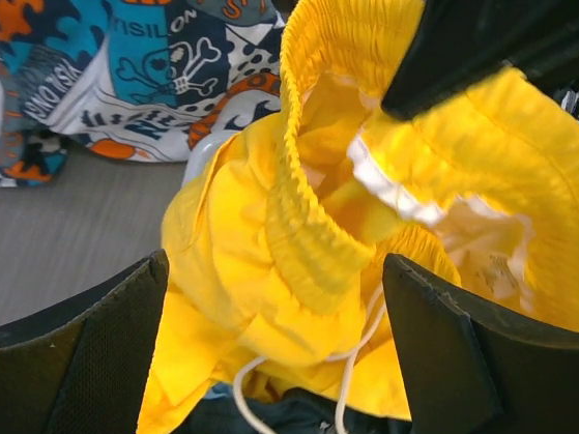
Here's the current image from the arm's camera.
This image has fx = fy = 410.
Report the depth value at the surface at (464, 323). (Unit: cm) 8.6 cm.
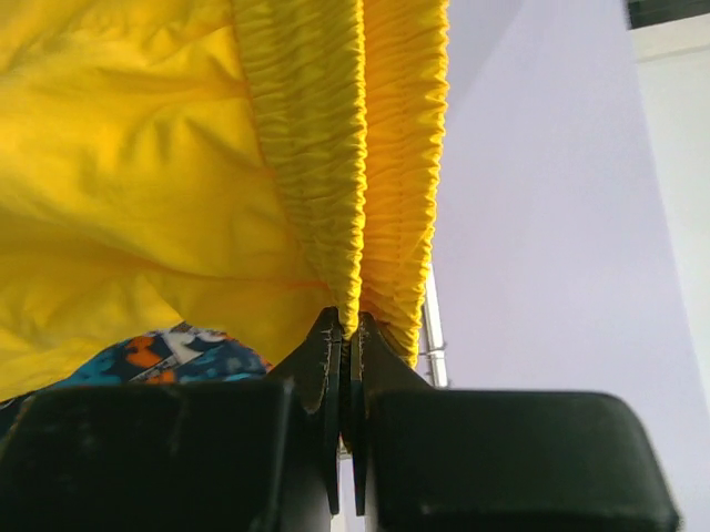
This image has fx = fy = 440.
Report the depth value at the surface at (166, 57). (Unit: cm) 14.7 cm.
